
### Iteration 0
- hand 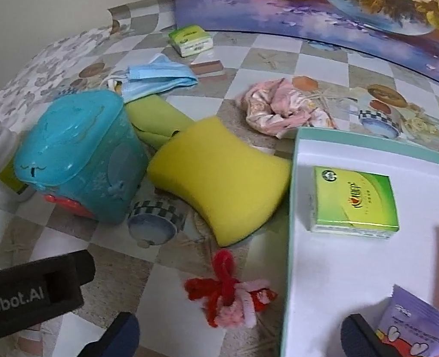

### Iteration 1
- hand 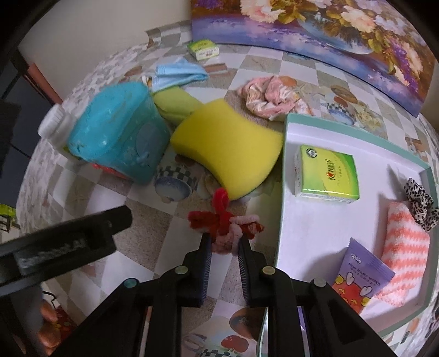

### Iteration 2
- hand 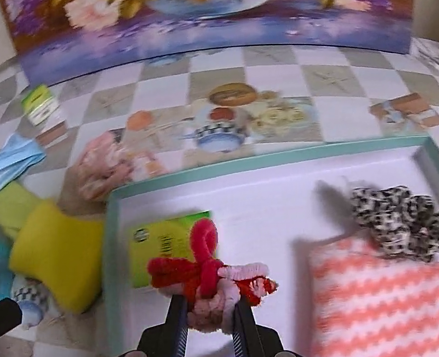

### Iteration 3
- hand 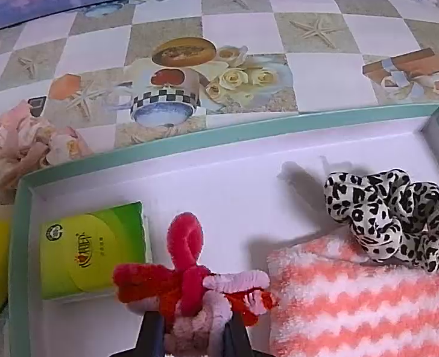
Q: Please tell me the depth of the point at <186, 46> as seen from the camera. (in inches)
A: 11.9 in
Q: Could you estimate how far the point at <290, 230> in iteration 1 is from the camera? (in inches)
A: 5.5 in
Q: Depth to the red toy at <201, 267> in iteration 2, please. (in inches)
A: 4.6 in
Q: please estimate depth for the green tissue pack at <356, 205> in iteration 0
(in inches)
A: 6.4 in
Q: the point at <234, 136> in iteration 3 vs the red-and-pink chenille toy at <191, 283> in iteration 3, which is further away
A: the point at <234, 136> in iteration 3
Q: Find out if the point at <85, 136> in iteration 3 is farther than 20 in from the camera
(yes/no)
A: no
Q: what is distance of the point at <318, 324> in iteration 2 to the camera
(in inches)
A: 6.0 in
